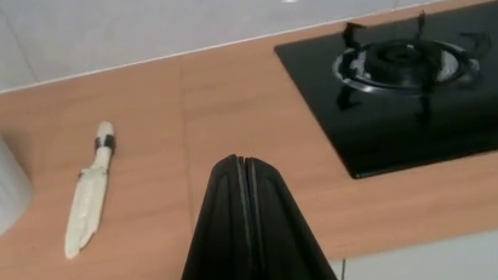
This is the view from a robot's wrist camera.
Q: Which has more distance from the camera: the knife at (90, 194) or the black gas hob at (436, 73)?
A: black gas hob
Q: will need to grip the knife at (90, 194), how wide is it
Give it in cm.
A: 3.9
